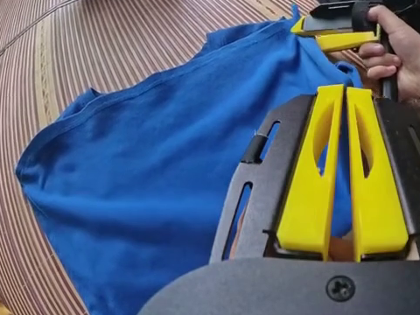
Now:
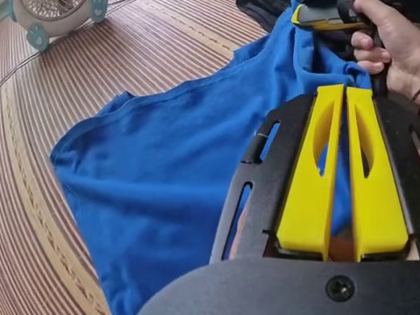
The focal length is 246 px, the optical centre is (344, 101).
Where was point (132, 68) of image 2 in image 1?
[183, 24]
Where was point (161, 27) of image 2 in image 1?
out of view
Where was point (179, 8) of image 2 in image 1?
out of view
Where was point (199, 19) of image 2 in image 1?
out of view
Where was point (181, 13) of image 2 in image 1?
out of view
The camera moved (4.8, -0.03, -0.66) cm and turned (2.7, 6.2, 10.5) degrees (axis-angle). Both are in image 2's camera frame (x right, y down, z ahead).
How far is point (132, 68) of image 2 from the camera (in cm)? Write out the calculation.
In image 1: (183, 24)
Lens distortion: too large to triangulate
Depth by eye ~ 38.1 cm
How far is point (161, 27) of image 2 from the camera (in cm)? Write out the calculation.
In image 1: out of view, so can't triangulate
Depth by eye ~ 48.4 cm
